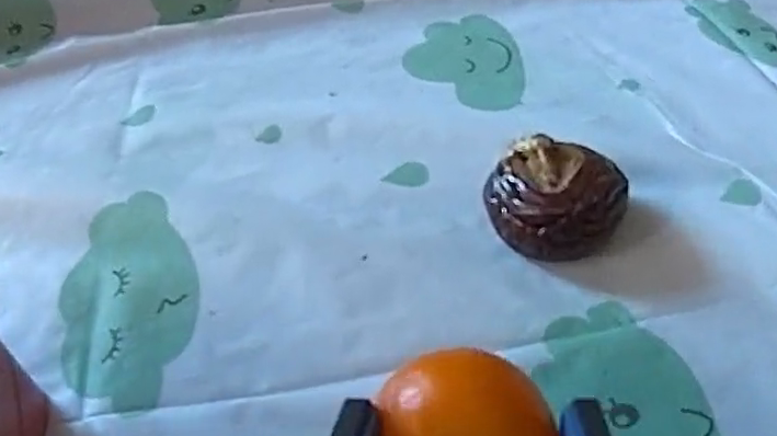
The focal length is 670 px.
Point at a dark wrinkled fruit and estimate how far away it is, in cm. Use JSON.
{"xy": [552, 196], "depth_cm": 16.7}
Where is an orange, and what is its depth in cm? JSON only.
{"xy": [467, 428], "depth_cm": 11.1}
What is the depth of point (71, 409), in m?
0.140
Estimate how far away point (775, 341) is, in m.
0.156
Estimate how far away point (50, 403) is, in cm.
14.0
